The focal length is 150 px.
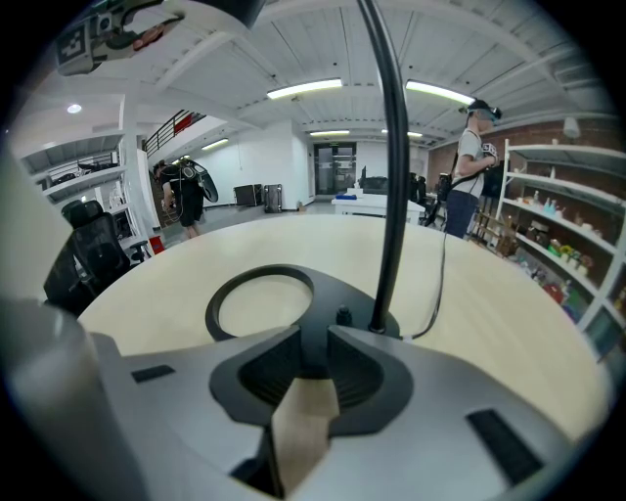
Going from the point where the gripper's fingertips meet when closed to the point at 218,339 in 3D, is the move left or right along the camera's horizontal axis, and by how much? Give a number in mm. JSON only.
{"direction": "left", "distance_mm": 85}

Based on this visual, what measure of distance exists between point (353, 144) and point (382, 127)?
1234mm

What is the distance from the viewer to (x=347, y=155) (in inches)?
181.36

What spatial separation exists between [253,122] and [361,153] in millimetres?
3577

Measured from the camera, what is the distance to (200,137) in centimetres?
297.0

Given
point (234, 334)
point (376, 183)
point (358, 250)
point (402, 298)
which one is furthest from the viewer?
point (376, 183)

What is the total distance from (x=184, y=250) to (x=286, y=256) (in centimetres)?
28.4

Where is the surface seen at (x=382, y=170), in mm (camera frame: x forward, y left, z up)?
(4619, -2405, 2933)

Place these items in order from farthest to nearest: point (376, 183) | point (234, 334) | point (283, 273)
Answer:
point (376, 183), point (283, 273), point (234, 334)

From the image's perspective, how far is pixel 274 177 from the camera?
4.028 meters

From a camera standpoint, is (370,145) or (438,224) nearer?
(438,224)

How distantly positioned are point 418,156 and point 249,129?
5556mm

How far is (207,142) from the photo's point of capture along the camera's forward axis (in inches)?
142.65

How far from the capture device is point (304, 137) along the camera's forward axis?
4.188 m

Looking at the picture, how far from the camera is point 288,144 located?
3.549 metres

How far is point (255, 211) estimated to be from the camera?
158.95 inches

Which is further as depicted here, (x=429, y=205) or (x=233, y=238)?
(x=429, y=205)

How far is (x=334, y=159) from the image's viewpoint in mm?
4752

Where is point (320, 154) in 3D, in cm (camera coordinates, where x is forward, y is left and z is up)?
(475.7, -16.1, 357.0)

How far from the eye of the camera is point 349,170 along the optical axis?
15.890 feet

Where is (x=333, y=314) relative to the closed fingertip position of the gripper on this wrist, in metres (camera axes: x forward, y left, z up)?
(0.022, -0.023, -0.004)

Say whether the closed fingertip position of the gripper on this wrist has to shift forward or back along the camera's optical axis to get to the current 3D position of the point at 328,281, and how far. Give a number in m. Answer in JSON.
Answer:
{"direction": "forward", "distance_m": 0.066}

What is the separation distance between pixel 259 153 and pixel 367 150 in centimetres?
359.4

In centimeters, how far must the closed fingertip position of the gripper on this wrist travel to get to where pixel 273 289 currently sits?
8.8

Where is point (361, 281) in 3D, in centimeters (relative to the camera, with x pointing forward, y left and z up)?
(19.6, -6.3, -4.0)

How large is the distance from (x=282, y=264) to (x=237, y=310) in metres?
0.087
